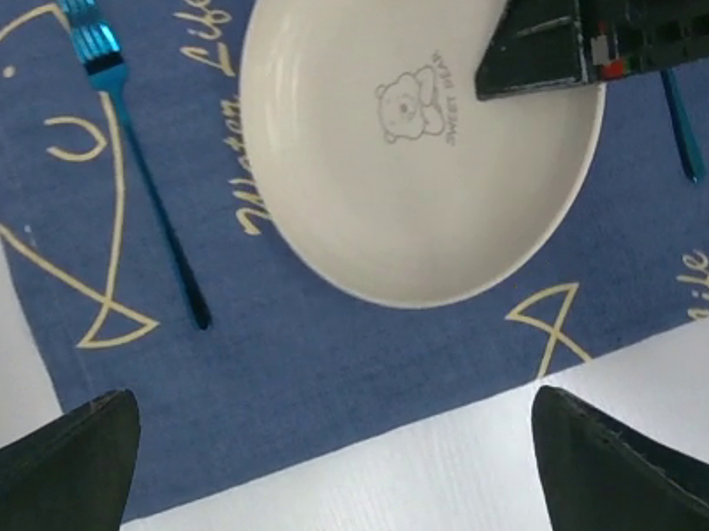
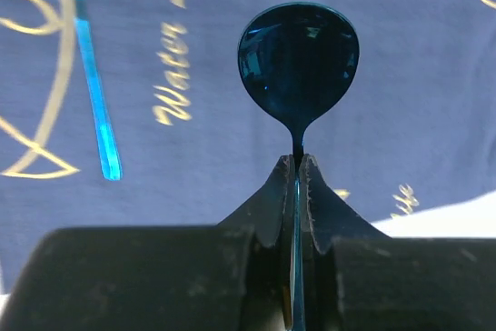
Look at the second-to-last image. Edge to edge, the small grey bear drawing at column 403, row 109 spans 32 mm.
